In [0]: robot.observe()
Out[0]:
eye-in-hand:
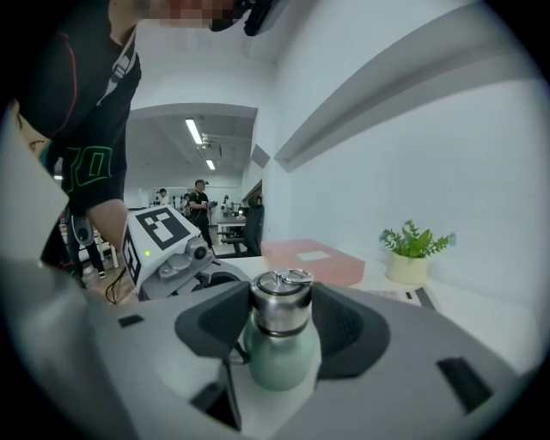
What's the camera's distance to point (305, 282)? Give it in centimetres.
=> 9.8 cm.
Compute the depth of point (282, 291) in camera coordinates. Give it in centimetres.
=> 9.0 cm.
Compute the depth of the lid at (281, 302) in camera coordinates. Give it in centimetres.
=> 8.5 cm.
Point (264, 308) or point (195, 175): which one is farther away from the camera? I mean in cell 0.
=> Point (195, 175).
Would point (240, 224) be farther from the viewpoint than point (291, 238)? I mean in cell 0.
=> Yes.
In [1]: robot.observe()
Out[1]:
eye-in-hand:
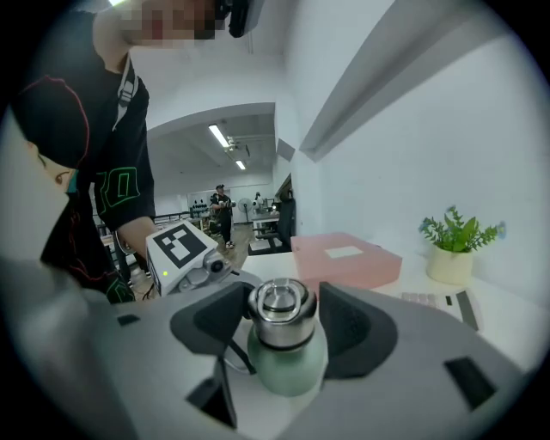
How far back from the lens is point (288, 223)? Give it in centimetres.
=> 148.3 cm.
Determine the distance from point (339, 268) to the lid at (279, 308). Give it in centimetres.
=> 21.5 cm.
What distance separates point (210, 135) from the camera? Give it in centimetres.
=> 294.2 cm.
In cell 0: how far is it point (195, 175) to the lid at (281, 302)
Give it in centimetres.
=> 539.3 cm.
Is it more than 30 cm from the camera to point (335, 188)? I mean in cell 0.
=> Yes.
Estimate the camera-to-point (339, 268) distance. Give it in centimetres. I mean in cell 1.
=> 24.9 cm.
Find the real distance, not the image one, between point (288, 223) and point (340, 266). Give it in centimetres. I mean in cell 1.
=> 123.1 cm.
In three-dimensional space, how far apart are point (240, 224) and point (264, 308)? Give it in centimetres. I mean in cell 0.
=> 200.0 cm.
